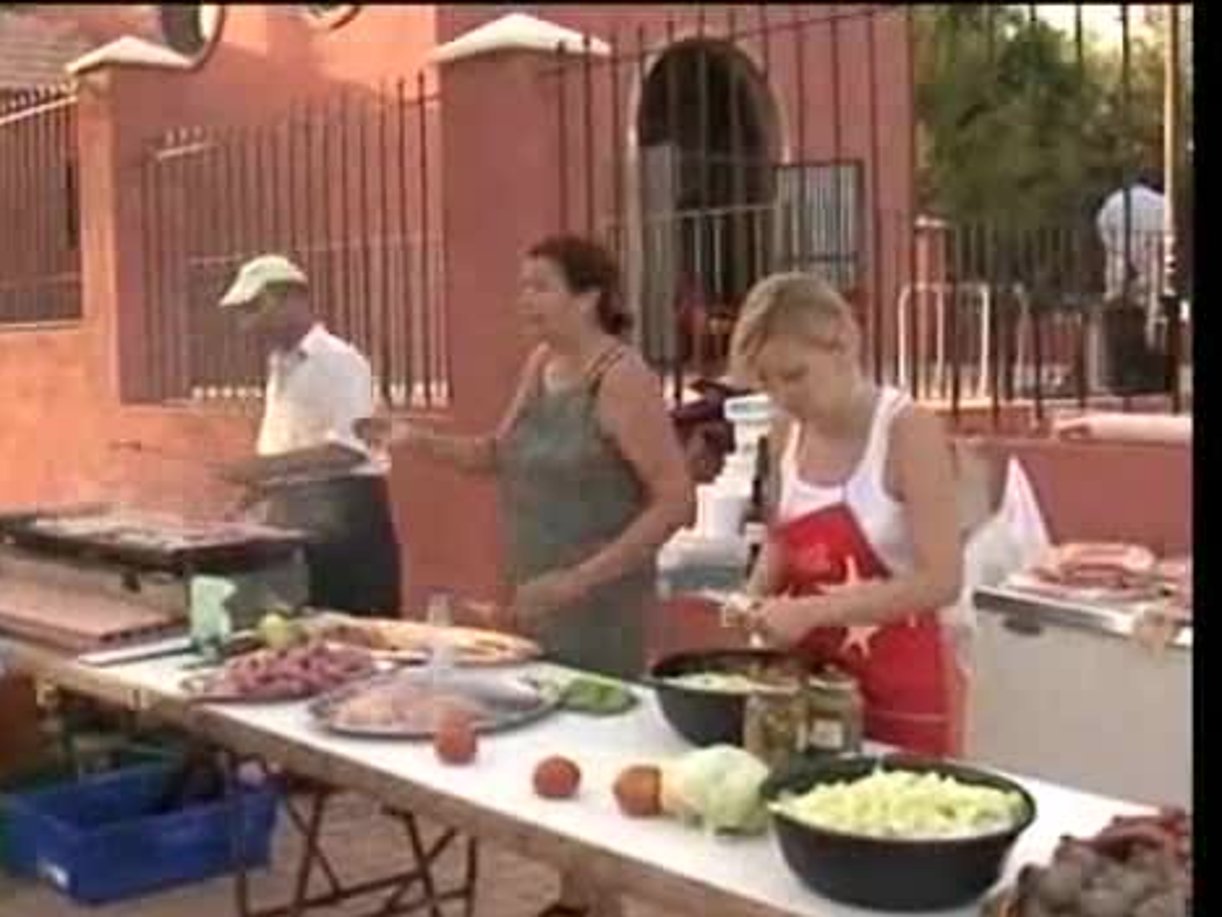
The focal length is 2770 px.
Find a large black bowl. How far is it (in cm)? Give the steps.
Location: (891, 855)
Edges: (774, 826), (1006, 858)
Size in pixels = √((1006 − 774)² + (858 − 826)²) = 234 px
Actual size ≈ 29.1 cm
Depth = focal length × actual size / size in pixels = 2770 × 29.1 / 234 = 344.5 cm
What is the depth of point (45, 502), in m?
2.437
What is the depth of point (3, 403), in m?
2.357
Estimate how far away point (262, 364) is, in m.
2.428
